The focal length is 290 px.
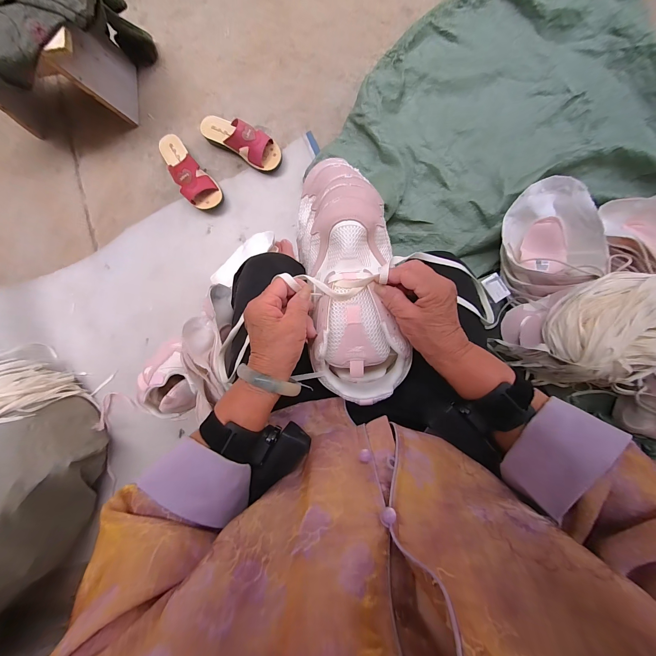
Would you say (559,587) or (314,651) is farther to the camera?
(559,587)

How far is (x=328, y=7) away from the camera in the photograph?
2.492 ft

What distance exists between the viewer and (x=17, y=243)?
0.812 meters

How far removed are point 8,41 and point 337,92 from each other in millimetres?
685

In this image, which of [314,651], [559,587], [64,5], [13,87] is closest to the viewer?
[314,651]

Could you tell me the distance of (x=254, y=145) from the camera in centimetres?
71.2

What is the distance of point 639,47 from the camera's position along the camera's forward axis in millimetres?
668

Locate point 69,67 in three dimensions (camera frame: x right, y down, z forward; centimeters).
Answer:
(-55.4, -55.8, 61.1)

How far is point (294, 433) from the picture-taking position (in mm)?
289

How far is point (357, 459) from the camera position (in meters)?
0.231

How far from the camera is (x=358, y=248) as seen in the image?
33.1 cm

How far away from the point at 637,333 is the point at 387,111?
73.4 centimetres

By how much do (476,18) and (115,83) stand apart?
0.917 metres

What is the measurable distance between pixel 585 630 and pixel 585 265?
64.8cm

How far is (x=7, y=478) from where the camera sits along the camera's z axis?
606mm

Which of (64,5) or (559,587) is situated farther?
(64,5)

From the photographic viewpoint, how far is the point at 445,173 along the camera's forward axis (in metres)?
0.739

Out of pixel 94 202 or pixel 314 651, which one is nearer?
pixel 314 651

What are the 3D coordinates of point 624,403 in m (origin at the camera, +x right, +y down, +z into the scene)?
(0.709, 0.180, 0.681)

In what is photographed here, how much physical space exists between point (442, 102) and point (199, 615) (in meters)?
1.004

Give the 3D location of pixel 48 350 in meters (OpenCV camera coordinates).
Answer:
(-0.791, 0.062, 0.807)

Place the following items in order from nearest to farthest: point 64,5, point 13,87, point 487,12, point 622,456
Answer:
1. point 622,456
2. point 64,5
3. point 13,87
4. point 487,12

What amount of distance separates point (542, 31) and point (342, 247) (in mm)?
903
